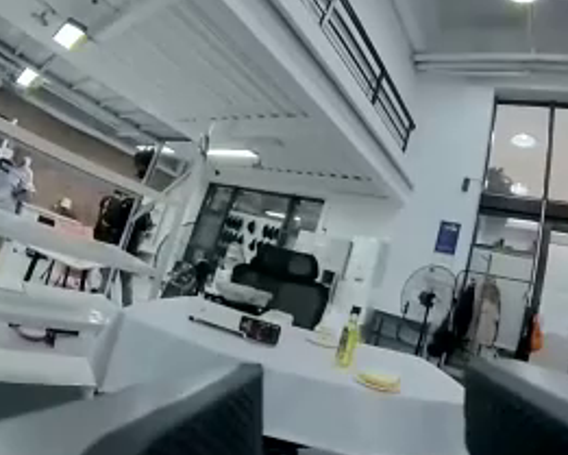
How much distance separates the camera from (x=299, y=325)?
1664 millimetres

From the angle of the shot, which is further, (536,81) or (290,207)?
(290,207)

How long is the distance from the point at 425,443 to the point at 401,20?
5165 mm

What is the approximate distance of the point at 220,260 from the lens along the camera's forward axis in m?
6.221

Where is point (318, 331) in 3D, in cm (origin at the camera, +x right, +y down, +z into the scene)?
(13.1, 42.5, 131.0)

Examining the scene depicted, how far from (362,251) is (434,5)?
13.417ft

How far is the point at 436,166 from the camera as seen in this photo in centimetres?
442.3

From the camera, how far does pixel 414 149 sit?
470.5cm

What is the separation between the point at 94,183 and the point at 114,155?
76.7 centimetres

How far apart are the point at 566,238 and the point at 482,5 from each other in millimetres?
3736

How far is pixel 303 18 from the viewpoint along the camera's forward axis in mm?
2178

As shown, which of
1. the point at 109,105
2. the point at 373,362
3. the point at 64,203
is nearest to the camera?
the point at 373,362

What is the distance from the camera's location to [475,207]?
3938 mm

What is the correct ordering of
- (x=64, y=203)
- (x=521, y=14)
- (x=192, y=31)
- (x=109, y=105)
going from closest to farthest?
(x=109, y=105) → (x=192, y=31) → (x=521, y=14) → (x=64, y=203)

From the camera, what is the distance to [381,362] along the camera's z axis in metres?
1.183

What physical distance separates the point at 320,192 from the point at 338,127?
2.543 meters

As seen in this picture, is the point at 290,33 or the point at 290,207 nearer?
the point at 290,33

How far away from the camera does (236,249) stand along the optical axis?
6.122 m

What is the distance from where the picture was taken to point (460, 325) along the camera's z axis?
3489mm

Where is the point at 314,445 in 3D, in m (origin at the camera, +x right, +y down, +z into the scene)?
(0.057, 0.580, 0.799)

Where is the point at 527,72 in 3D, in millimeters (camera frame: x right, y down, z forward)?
(3454, -2293, 3629)

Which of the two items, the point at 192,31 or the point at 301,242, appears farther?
the point at 301,242

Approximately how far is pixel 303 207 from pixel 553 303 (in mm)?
4090
